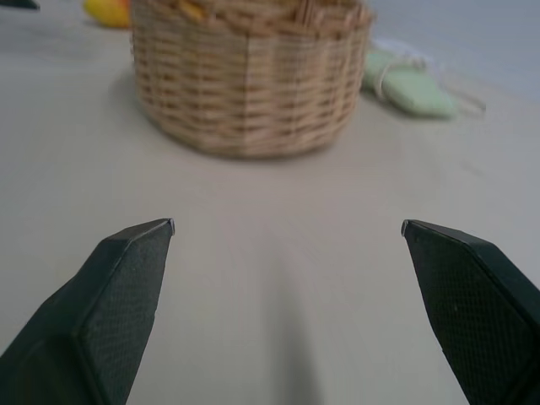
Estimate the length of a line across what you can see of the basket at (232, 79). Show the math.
Actual size ≈ 18.3 cm
Edge pixels: (135, 79), (361, 79)
Apparent size = 361 − 135 = 226 px
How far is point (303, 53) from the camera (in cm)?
21.5
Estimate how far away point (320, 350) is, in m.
0.15
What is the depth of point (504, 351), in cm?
6.1
